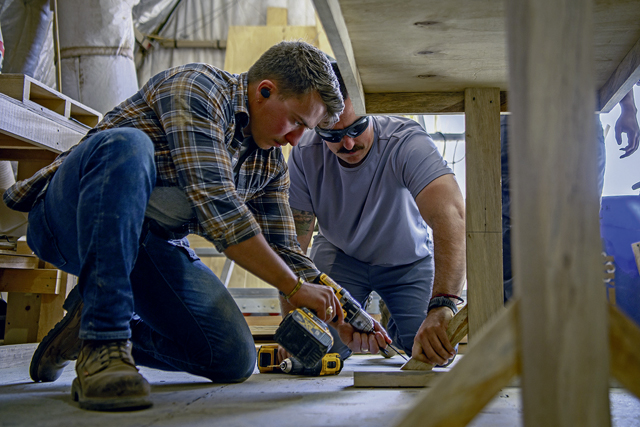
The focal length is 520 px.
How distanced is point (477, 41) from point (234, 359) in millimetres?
1304

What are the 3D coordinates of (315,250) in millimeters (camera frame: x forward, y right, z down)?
(3074, -27, 219)

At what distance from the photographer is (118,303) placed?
1.29 m

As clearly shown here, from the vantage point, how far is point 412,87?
1.95m

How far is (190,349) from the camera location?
6.01ft

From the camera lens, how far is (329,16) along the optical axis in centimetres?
123

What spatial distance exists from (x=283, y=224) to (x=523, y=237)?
157 centimetres

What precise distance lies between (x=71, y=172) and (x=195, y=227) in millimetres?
522

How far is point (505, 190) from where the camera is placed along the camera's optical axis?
2943mm

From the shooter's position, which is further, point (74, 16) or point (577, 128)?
point (74, 16)

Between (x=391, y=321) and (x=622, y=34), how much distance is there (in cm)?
217

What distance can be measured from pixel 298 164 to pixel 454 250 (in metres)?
1.11

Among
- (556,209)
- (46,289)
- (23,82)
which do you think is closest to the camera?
(556,209)

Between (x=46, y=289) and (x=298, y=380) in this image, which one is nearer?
(x=298, y=380)

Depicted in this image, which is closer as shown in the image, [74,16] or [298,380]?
[298,380]

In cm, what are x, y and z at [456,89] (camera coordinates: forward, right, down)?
(192, 51, -46)

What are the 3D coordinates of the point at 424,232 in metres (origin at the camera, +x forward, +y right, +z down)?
(3.03, 0.61, 0.11)

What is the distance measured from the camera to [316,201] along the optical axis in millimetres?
2885

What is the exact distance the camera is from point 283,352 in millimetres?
2236

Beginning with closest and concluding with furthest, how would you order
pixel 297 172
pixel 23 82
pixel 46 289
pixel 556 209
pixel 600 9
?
pixel 556 209 → pixel 600 9 → pixel 23 82 → pixel 46 289 → pixel 297 172

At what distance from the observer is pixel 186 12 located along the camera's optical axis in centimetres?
731

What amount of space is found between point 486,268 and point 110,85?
103 inches

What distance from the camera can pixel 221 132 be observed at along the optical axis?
5.40ft
